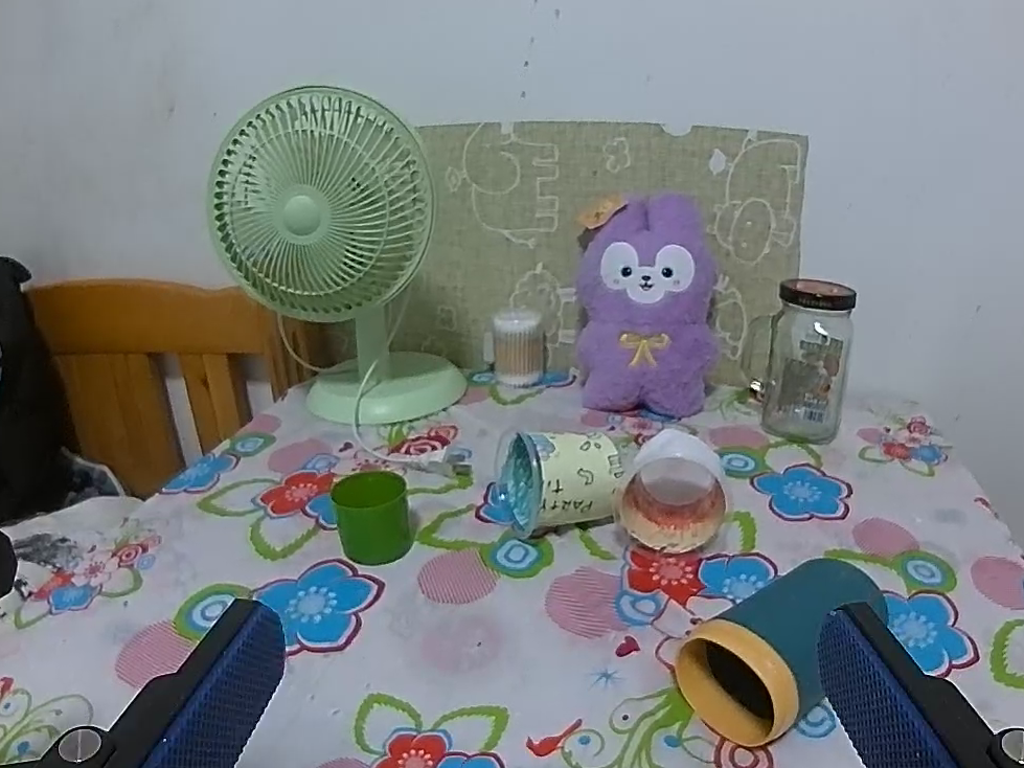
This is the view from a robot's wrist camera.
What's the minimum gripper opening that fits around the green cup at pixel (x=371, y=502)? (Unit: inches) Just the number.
1.9
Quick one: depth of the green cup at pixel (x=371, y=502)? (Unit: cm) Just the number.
43.7
